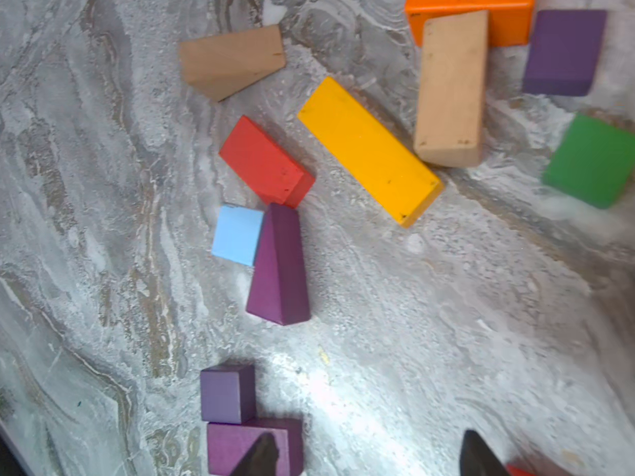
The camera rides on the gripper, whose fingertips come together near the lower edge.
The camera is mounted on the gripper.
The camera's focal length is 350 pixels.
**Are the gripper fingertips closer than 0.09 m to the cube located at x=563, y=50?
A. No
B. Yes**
A

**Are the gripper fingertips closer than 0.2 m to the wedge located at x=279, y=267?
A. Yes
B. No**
A

